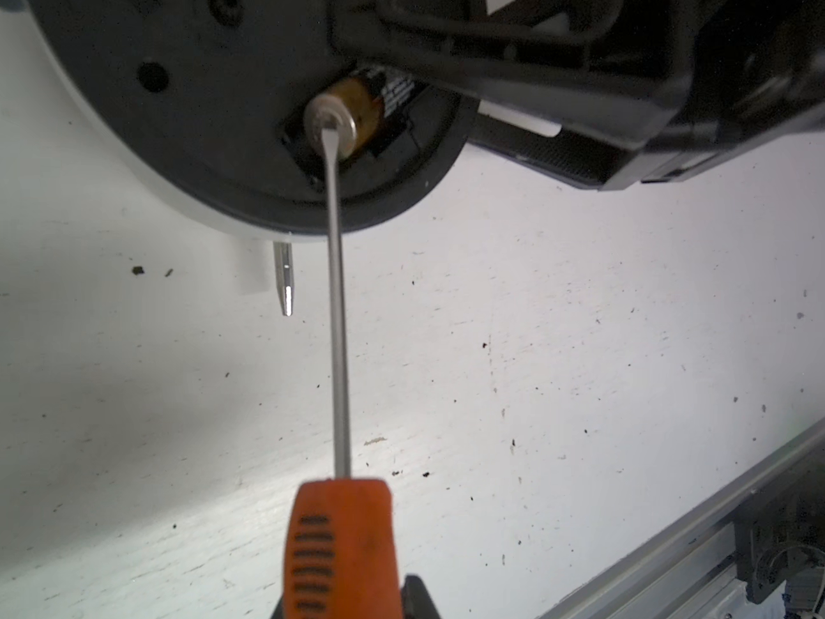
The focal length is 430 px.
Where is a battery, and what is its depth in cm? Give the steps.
Pixel: (373, 92)
Edges: (334, 83), (379, 130)
Span in the image = sqrt((379 - 334)**2 + (130 - 83)**2) = 65 px
Real span ~ 1.5 cm
Depth = focal length * real span / span in the image = 430 * 1.5 / 65 = 9.9 cm
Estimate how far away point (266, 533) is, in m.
0.161
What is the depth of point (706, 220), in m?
0.279
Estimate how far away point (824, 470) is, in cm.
34.5
